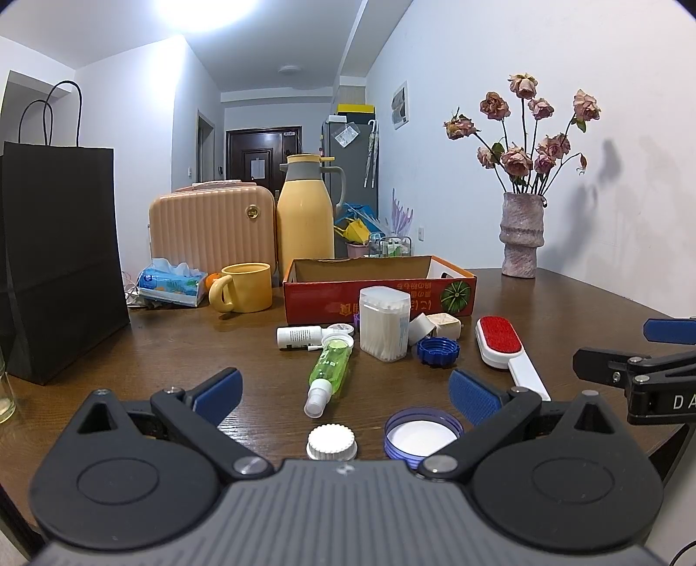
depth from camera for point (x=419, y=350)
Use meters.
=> 0.384 m
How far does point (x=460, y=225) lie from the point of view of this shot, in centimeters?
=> 161.9 cm
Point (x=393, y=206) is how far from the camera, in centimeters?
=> 277.1 cm
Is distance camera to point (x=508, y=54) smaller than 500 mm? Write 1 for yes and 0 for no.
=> 0
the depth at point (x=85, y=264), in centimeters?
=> 38.0 cm
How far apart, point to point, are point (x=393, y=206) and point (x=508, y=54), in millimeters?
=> 1863 mm
